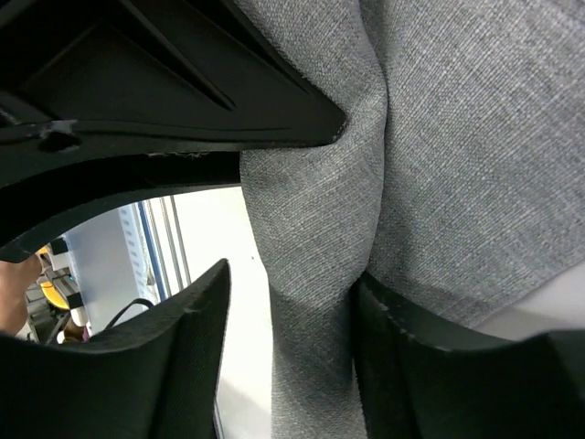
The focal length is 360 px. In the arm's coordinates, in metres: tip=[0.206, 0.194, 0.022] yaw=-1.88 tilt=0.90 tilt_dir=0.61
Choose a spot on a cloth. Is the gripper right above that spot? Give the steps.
Cloth: at (448, 191)
Going straight down, the gripper lands at: (317, 254)
Gap right in the image ≈ 0.054 m
Gap up in the image ≈ 0.041 m
Image right, in the arm's axes = (cos(yaw), sin(yaw)) = (cos(-1.88), sin(-1.88)) = (-0.304, -0.953)
Image up, in the arm's axes = (-sin(yaw), cos(yaw)) = (0.953, -0.304)
Move = gap right × image right + gap up × image up = 0.054 × (-0.304, -0.953) + 0.041 × (0.953, -0.304) = (0.023, -0.064) m
New position = tip + move = (0.206, 0.194) + (0.023, -0.064) = (0.229, 0.130) m
Distance to move = √(0.023² + (-0.064)²) = 0.068 m
Lined up (within 0.02 m)? 0.068 ≥ 0.02, so no
